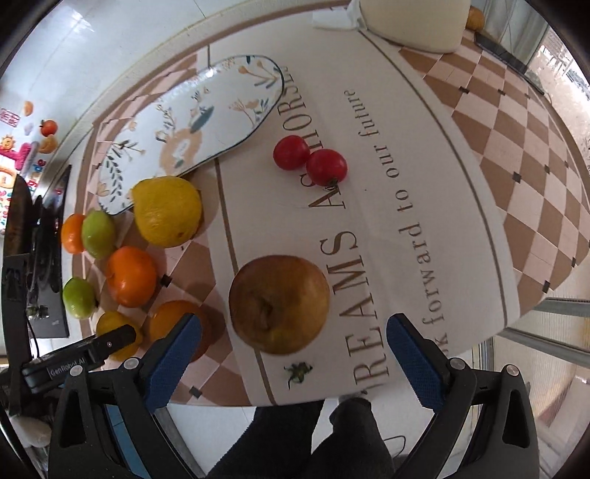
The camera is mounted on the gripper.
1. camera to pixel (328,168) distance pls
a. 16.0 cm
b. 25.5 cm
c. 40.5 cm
a
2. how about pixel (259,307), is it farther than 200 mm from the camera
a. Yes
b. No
b
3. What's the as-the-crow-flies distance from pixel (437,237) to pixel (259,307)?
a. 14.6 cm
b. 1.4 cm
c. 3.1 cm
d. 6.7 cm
a
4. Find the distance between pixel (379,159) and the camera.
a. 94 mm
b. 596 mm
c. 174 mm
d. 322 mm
c
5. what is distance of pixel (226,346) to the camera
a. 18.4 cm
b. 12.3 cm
a
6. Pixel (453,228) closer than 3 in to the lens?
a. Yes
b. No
b
